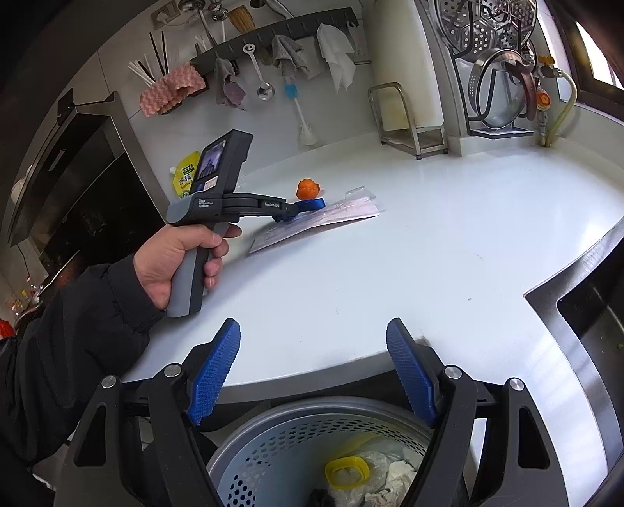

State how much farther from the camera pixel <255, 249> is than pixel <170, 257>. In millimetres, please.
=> roughly 109 millimeters
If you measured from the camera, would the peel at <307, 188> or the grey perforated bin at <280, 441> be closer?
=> the grey perforated bin
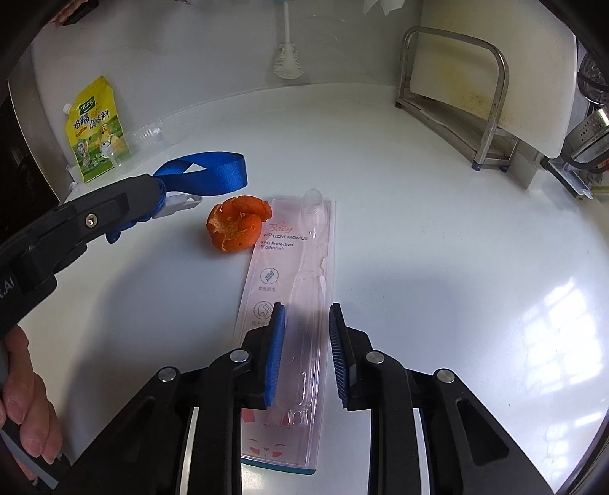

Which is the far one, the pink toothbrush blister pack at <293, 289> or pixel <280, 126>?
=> pixel <280, 126>
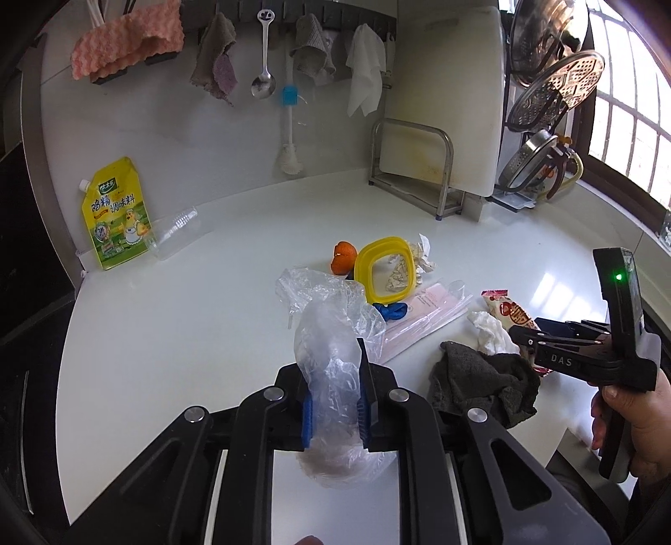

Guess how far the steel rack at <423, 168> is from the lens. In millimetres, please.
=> roughly 435 millimeters
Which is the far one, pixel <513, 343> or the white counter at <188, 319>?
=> the white counter at <188, 319>
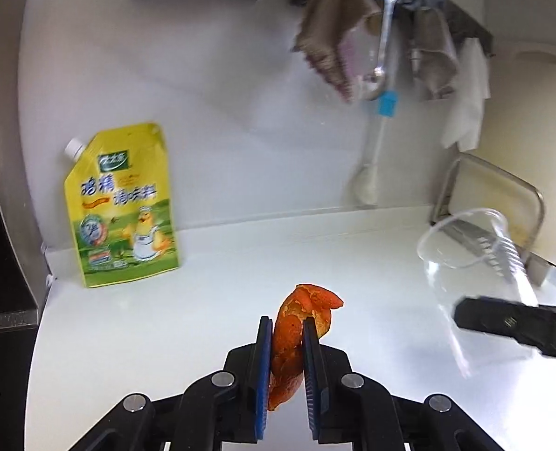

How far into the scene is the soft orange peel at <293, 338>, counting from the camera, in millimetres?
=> roughly 106 millimeters
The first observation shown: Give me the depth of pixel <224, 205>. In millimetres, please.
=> roughly 227 millimeters
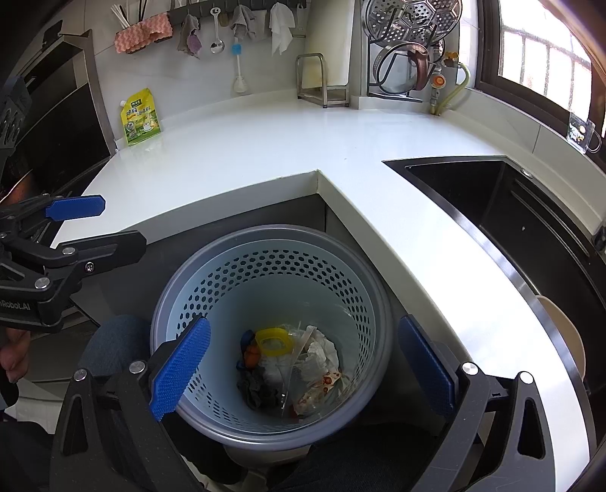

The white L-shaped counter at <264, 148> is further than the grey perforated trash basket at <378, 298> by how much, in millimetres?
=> roughly 115 millimeters
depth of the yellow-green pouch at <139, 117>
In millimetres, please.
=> roughly 501 millimeters
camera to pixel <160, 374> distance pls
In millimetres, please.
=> roughly 64 millimeters
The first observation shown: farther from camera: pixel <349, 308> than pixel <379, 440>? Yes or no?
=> no
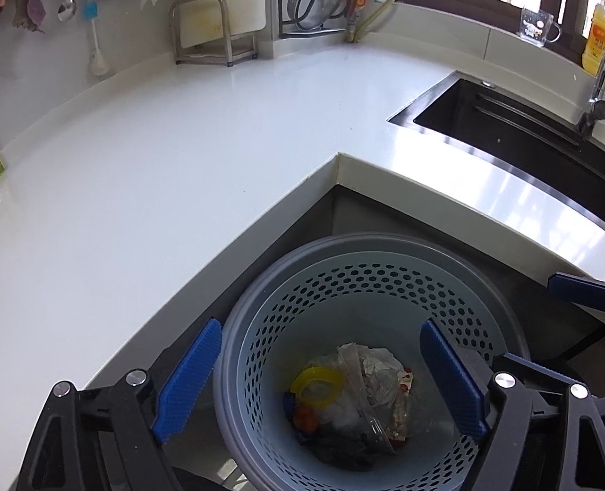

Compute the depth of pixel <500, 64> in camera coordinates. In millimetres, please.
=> roughly 472 millimeters
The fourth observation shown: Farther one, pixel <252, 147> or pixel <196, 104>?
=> pixel <252, 147>
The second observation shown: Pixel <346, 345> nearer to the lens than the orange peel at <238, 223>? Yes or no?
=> yes
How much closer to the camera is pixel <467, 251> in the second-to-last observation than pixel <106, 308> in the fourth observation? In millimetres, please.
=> 83 millimeters
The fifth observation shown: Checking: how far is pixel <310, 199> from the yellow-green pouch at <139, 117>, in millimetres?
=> roughly 675 millimeters
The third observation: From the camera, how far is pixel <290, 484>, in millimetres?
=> roughly 138 millimeters
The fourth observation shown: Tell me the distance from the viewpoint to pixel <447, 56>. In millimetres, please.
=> roughly 255 millimeters
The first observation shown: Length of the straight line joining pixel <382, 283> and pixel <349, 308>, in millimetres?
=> roughly 38 millimeters
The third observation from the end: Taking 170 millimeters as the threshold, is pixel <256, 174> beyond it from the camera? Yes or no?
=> yes
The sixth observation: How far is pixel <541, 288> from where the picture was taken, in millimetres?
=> roughly 200 millimeters
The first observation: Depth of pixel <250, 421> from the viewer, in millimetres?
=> roughly 204 millimeters
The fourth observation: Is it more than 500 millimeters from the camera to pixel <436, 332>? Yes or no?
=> no
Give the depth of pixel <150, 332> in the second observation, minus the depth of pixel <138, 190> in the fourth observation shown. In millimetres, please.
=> -166 millimeters
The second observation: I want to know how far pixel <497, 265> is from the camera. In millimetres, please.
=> roughly 141 millimeters
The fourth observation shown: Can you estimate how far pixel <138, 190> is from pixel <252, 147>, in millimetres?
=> roughly 143 millimeters
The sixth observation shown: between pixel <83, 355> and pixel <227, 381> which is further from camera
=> pixel <227, 381>
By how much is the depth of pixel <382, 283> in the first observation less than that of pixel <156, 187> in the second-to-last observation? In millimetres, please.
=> 80 millimeters
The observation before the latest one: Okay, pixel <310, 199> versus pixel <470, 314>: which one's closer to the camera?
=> pixel <470, 314>
